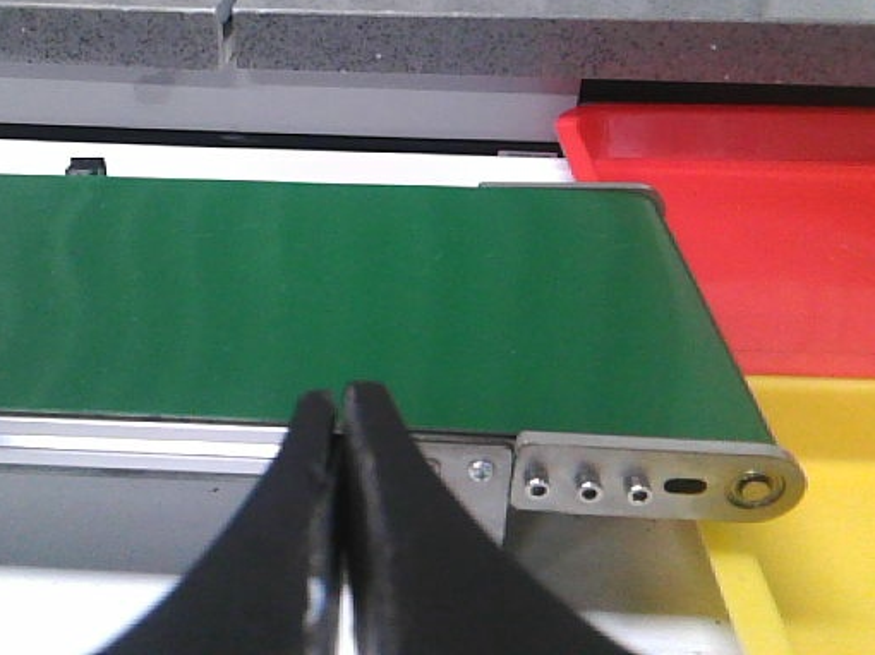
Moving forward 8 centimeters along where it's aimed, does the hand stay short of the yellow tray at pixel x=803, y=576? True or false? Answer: True.
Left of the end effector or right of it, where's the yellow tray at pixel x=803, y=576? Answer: right
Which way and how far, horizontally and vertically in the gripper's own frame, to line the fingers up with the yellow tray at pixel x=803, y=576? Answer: 15.2 centimeters to the right, 13.8 centimeters down.
